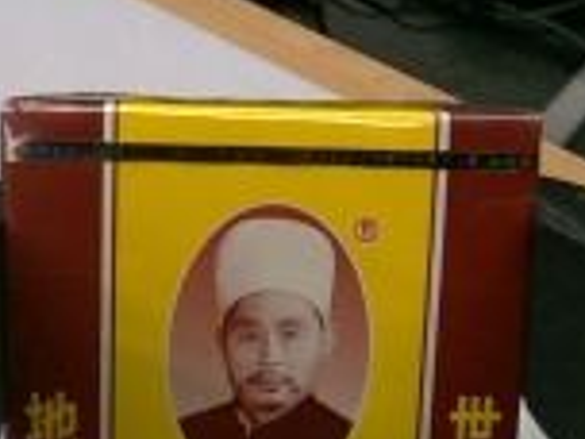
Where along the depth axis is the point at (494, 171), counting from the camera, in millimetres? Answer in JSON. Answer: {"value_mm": 94}
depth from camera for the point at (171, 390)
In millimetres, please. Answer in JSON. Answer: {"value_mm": 92}
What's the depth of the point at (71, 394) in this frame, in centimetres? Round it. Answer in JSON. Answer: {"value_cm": 9}
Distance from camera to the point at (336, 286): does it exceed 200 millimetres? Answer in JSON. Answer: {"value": false}
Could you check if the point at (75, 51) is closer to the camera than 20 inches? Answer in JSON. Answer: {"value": true}
